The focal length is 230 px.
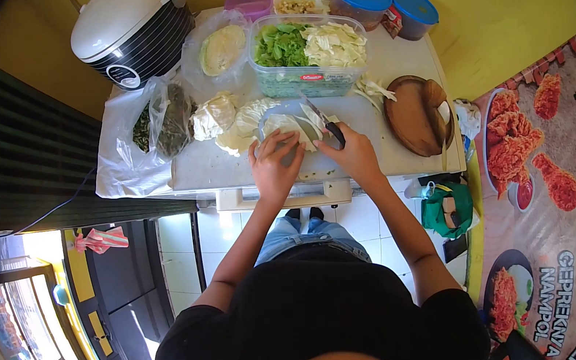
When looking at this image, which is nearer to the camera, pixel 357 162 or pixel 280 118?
pixel 357 162

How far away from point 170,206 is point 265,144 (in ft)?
2.76

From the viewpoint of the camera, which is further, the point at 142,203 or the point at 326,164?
the point at 142,203

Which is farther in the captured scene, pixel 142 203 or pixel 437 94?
pixel 142 203

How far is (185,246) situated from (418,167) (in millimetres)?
1358

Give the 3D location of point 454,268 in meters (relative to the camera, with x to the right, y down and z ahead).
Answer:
(1.263, 0.682, 1.268)

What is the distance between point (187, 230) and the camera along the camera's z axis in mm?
1306

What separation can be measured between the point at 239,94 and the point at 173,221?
1.16 meters

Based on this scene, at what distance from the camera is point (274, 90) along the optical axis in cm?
40.9

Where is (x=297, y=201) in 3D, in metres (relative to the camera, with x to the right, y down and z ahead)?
(0.019, 0.044, 0.466)

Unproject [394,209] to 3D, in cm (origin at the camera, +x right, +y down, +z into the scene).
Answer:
(18.6, 5.3, 35.9)

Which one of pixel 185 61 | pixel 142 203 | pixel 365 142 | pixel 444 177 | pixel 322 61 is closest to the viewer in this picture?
pixel 322 61

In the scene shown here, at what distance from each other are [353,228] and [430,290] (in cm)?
113.1

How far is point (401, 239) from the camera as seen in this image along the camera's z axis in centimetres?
36.6

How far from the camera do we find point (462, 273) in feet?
4.11

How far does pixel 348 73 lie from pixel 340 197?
0.25 metres

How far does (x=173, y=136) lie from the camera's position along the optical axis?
393mm

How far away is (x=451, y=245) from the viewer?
1.30 meters

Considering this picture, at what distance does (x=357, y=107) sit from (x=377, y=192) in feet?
0.63

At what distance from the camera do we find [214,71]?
1.359 feet

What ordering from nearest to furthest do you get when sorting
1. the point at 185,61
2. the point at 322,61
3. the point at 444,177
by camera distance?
the point at 322,61
the point at 185,61
the point at 444,177

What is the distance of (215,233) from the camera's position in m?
1.30

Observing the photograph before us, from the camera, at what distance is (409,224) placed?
1.178 feet
